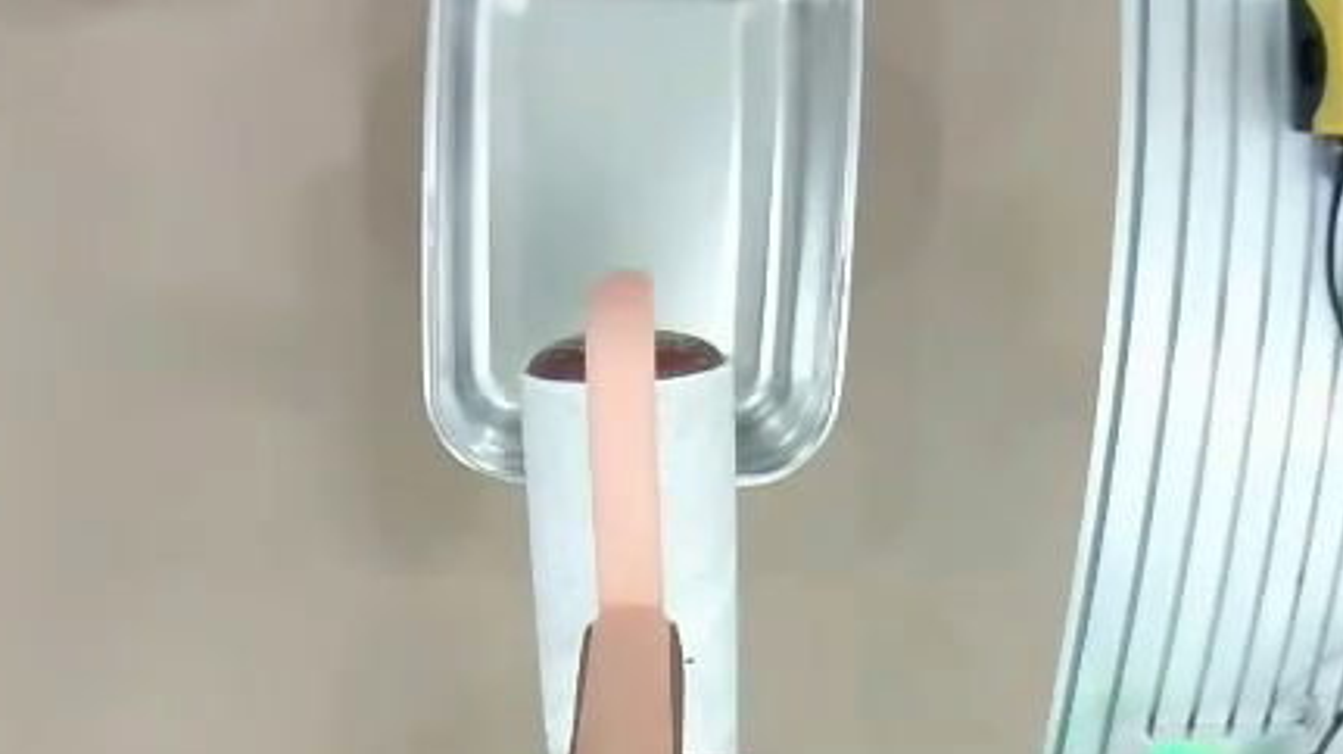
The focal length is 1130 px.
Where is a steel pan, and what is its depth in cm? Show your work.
Position in the image: (634, 116)
Edge pixels: (422, 175), (855, 181)
Apparent size = sqrt((855 - 422)^2 + (181 - 175)^2) = 433 px
Actual size: about 12.9 cm
Distance from the camera = focal length * actual size / apparent size = 1130 * 12.9 / 433 = 33.7 cm
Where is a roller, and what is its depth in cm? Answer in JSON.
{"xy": [621, 534], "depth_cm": 18.8}
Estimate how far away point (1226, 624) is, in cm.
59.3
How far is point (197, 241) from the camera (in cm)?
37.0
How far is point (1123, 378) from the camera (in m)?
0.547
